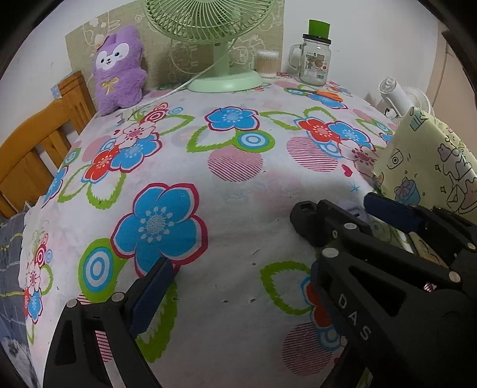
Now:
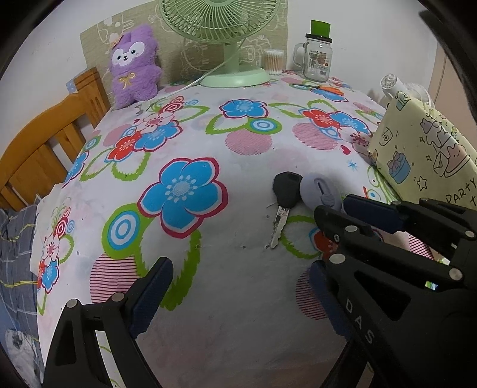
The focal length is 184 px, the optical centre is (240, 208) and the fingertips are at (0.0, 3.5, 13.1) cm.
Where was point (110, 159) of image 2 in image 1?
[86, 179]
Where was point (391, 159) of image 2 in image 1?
[399, 185]
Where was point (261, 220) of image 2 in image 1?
[246, 268]
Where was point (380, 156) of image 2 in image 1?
[386, 180]
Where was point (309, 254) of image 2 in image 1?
[299, 309]
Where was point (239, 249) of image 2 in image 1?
[220, 303]
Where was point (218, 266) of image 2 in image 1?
[197, 322]
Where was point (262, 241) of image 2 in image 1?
[246, 293]
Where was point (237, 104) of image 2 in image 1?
[224, 113]
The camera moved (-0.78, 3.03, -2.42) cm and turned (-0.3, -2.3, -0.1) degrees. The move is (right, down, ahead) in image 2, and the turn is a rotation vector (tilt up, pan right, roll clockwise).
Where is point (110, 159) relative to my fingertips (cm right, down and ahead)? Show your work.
Match in image 1: (86, 179)
Lens distortion: too large to triangulate
Estimated depth ≈ 20.4 cm
Right of the camera ≈ -18.3 cm
Down from the camera ≈ -6.8 cm
From the fingertips = (right, down, depth) − fingertips = (-18.3, -6.8, 20.4) − (0.0, 3.5, 13.1) = (-18.3, -10.3, 7.3) cm
Between the fingers? no
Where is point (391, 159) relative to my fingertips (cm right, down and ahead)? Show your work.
Match in image 1: (399, 185)
Lens distortion: too large to triangulate
Estimated depth ≈ 14.0 cm
Right of the camera ≈ 16.0 cm
Down from the camera ≈ -5.2 cm
From the fingertips = (right, down, depth) − fingertips = (16.0, -5.2, 14.0) − (0.0, 3.5, 13.1) = (16.0, -8.7, 0.9) cm
Between the fingers? no
